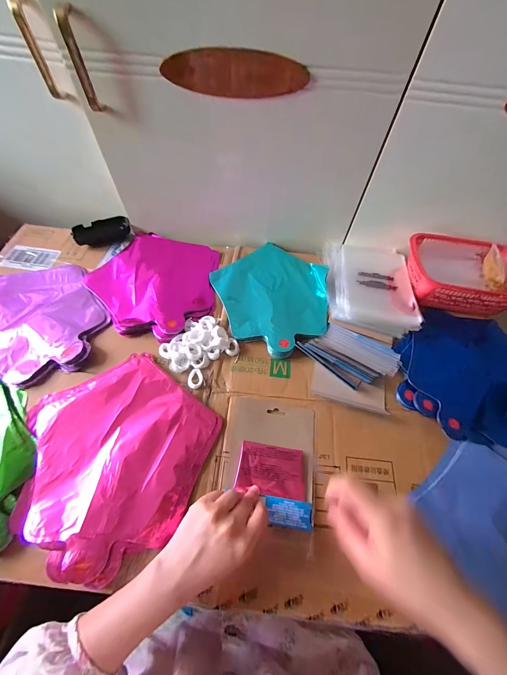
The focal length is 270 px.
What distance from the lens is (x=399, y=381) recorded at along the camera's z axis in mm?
436

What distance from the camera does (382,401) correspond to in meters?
0.425

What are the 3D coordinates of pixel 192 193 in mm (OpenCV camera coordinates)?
(-132, -309, 587)

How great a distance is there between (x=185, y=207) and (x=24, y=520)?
1.887 feet

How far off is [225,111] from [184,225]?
235mm

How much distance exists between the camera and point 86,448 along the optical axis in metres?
0.369

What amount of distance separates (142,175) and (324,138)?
0.398 meters

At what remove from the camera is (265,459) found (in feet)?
1.214

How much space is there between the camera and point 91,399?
0.398m

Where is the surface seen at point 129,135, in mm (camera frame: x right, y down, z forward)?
(-207, -337, 455)

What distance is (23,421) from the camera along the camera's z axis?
1.260 ft

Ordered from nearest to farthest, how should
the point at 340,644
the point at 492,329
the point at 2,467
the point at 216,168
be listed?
1. the point at 2,467
2. the point at 340,644
3. the point at 492,329
4. the point at 216,168

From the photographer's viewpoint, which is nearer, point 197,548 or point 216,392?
point 197,548

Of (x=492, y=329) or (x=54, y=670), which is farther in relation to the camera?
(x=492, y=329)

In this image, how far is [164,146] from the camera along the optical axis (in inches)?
19.98

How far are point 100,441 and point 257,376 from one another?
0.790 feet

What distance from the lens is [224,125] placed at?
56.1 cm

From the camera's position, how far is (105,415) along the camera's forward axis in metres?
0.388

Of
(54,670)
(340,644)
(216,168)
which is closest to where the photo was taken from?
(54,670)

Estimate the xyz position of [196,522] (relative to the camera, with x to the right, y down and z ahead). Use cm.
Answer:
(-6.0, 19.5, 28.6)

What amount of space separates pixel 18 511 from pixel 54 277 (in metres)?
0.388

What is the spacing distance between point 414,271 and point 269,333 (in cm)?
30.4
